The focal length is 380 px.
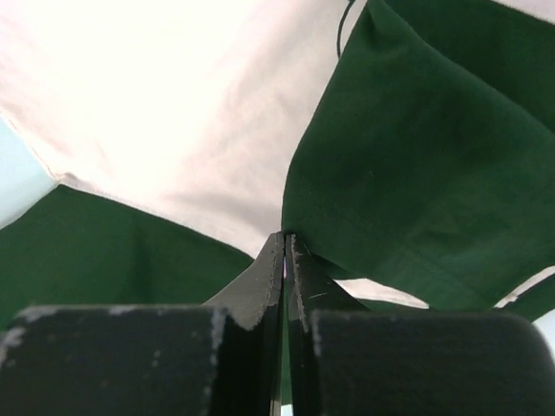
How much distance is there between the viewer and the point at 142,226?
280mm

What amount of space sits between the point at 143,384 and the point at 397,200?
226 mm

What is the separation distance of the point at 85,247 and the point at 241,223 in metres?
0.124

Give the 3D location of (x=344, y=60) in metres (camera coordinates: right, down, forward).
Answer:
(0.039, -0.087, 0.215)

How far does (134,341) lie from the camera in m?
0.033

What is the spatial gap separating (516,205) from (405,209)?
0.070m

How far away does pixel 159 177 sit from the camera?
27.1 cm

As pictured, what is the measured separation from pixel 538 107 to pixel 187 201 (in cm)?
24.0

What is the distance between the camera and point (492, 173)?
22.9 cm

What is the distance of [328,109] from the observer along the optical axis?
0.217 meters

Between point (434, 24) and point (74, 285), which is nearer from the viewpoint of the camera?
point (434, 24)

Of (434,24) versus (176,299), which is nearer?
(434,24)

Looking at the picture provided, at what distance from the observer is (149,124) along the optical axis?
0.860 feet

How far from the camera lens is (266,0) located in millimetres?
227

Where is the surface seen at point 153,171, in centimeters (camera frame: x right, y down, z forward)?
(-9.0, -2.7, 27.0)

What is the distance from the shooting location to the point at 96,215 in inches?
11.01

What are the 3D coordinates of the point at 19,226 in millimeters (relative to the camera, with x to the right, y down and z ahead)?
(-192, 14, 276)

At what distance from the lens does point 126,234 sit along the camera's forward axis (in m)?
0.282

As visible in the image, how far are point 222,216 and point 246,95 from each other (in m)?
0.087

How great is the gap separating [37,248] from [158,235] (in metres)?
0.096
